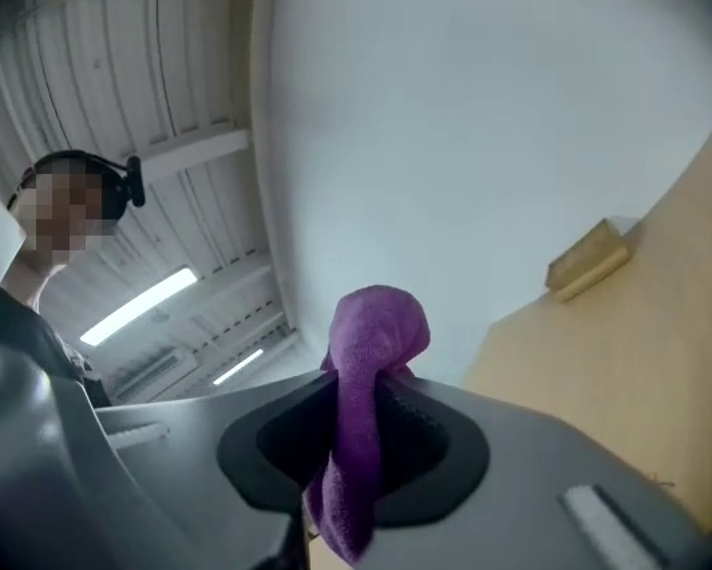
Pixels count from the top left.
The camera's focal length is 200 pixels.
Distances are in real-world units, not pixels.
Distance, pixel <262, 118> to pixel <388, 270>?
~127.7 centimetres.
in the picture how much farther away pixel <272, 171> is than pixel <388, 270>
~31.1 centimetres.
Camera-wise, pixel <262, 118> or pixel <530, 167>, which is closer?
Pixel <530, 167>.
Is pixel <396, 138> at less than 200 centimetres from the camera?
Yes.
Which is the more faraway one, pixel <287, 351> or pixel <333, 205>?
Pixel <287, 351>.
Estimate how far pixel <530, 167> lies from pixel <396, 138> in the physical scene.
~45.9 centimetres.
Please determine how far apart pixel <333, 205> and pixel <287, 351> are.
~441.0 centimetres.
